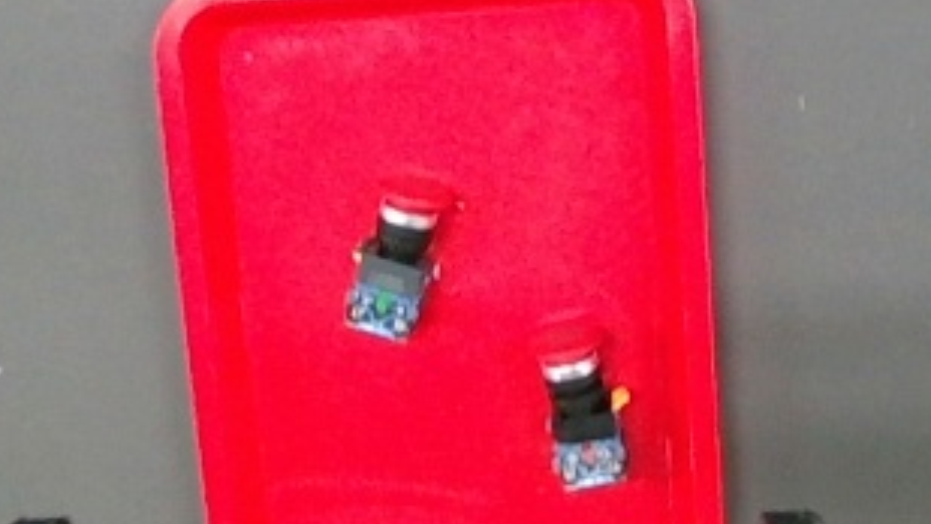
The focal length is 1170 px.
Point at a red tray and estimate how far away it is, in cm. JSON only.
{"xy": [378, 477], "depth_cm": 62.0}
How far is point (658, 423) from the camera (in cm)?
60.1
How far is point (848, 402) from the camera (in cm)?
59.2
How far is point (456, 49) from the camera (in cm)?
58.7
